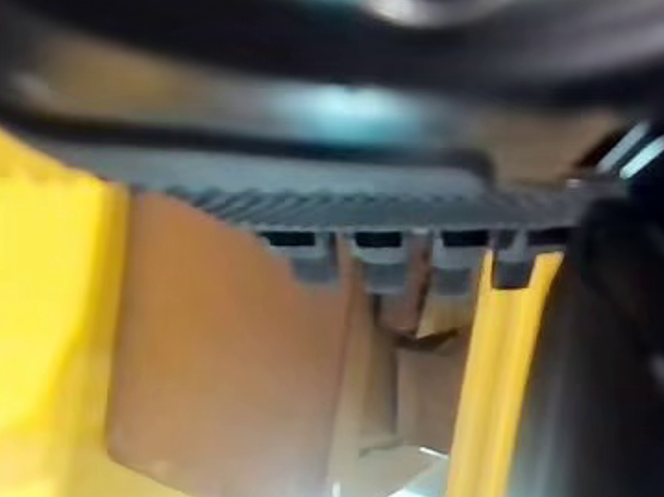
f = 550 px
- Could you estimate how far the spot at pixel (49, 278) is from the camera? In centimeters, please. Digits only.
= 59.5
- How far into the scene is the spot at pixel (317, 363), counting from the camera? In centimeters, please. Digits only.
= 49.9
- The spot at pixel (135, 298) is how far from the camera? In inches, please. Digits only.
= 25.7
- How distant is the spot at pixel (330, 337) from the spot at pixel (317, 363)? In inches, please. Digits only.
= 1.1
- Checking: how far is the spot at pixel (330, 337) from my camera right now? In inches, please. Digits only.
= 19.4
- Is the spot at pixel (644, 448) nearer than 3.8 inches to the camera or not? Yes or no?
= yes
